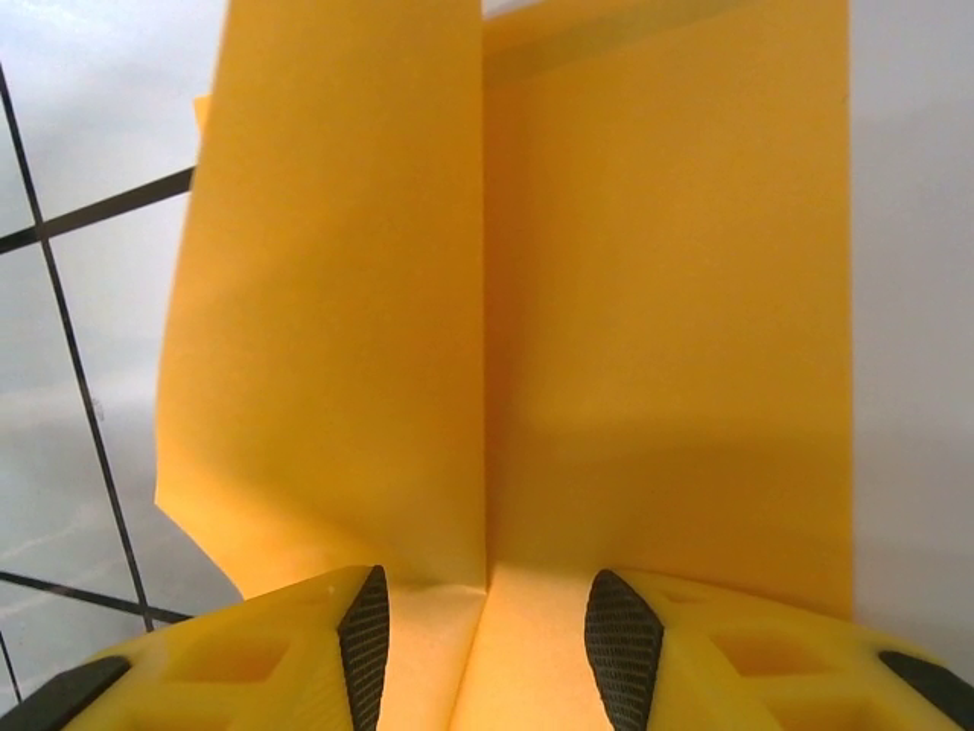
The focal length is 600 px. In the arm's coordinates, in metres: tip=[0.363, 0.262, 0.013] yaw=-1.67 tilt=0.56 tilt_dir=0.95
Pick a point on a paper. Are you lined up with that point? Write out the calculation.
Paper: at (639, 305)
Where the gripper would land: (515, 577)
Gap right in the picture ≈ 0.020 m
Gap up in the picture ≈ 0.045 m
Picture right, in the arm's axes = (cos(yaw), sin(yaw)) = (cos(-1.67), sin(-1.67)) = (-0.099, -0.995)
Picture up, in the arm's axes = (-sin(yaw), cos(yaw)) = (0.995, -0.099)
Move = gap right × picture right + gap up × picture up = 0.020 × (-0.099, -0.995) + 0.045 × (0.995, -0.099) = (0.043, -0.024) m
Target = tip + move = (0.363, 0.262) + (0.043, -0.024) = (0.406, 0.238) m
Distance to move = √(0.043² + (-0.024)²) = 0.049 m
Lined up (within 0.02 m)? 0.049 ≥ 0.02, so no
